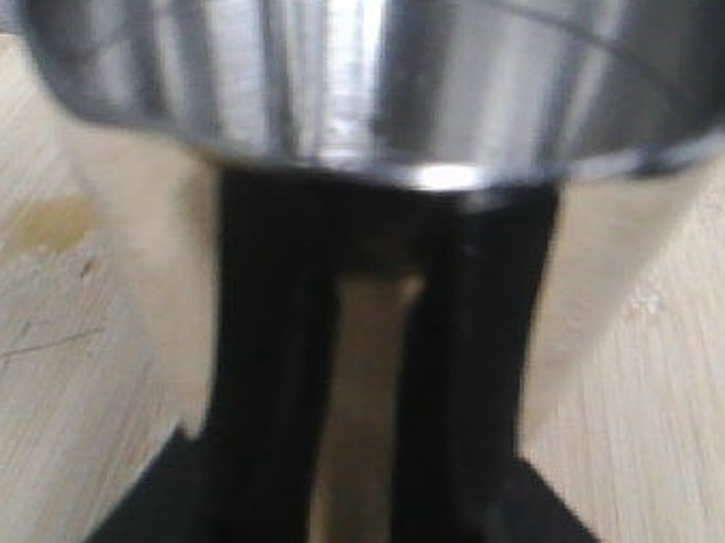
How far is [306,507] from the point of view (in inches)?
2.91

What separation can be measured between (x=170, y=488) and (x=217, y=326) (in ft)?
0.094

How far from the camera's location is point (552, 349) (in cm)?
6.6

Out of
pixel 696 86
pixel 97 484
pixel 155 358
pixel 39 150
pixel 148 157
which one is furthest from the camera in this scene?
pixel 39 150

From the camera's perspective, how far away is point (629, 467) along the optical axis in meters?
0.197

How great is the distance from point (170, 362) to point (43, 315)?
15.3 centimetres

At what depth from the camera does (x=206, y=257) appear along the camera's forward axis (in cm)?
5.5

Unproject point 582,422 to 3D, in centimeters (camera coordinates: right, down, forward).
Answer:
(4.1, 2.8, 20.4)

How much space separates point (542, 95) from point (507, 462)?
3.2 centimetres

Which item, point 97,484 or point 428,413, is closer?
point 428,413

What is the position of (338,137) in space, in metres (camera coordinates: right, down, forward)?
(-0.002, -0.013, 0.101)

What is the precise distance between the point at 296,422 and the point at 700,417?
0.521ft

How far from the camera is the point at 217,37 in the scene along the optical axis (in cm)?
8.6

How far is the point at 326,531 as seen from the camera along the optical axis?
7.6cm

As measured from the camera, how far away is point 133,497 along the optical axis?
0.084 m

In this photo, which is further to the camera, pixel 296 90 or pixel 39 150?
pixel 39 150

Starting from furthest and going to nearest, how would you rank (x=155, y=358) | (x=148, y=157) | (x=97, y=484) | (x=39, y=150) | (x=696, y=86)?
(x=39, y=150)
(x=155, y=358)
(x=97, y=484)
(x=696, y=86)
(x=148, y=157)

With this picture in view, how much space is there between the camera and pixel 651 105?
0.261 feet

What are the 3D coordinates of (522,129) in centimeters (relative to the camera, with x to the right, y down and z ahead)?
(1.5, -1.3, 9.6)

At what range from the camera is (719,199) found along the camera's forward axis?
270 millimetres

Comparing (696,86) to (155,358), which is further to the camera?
(155,358)

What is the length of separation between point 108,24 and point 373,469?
0.122 ft

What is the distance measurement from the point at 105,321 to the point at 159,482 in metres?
0.134
